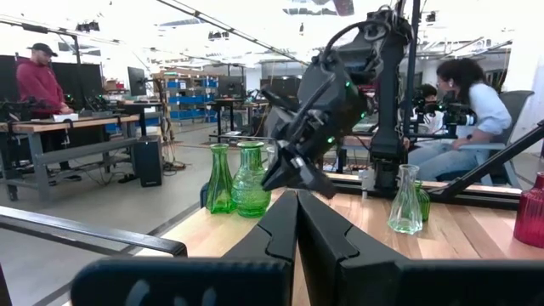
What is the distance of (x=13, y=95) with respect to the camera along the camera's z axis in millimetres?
3055

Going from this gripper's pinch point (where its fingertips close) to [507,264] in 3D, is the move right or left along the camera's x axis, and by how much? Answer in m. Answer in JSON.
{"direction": "right", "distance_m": 0.020}

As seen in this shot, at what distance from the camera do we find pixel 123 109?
3.687 metres

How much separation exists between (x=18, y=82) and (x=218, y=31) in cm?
309.6

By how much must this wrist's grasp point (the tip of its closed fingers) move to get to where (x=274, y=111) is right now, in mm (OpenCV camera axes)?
(-8, -82, 289)

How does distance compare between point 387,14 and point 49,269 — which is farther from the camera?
point 49,269

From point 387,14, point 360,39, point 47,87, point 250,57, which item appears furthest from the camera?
point 250,57

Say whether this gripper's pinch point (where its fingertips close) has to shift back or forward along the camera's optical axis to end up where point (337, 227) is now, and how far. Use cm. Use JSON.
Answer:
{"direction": "back", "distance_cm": 3.6}

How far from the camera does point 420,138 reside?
1.950 metres

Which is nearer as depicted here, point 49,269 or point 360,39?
point 360,39

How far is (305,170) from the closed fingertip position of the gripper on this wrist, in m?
0.281

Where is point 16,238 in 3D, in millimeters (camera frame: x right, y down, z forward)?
(-2111, 679, 2238)

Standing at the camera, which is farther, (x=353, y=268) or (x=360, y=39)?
(x=360, y=39)

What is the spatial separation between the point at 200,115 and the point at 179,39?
143.1 cm

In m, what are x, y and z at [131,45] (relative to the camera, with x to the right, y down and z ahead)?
(-2.570, -1.989, 4.925)

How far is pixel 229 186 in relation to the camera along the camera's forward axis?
53.4 centimetres

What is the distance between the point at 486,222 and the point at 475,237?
9.1cm

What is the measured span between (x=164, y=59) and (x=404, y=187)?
551.6 cm

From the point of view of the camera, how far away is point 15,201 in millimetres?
2970

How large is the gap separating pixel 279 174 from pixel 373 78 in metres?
0.199

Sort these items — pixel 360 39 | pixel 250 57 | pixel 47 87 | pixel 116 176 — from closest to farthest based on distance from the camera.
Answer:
pixel 360 39 < pixel 47 87 < pixel 116 176 < pixel 250 57

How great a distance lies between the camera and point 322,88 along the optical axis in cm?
34.1

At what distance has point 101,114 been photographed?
3427 millimetres

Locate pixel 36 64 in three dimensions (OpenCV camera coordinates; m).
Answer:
(-2.612, -1.006, 2.993)

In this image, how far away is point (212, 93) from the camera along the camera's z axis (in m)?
5.331

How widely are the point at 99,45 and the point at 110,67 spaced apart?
387mm

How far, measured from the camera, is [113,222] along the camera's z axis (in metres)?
2.524
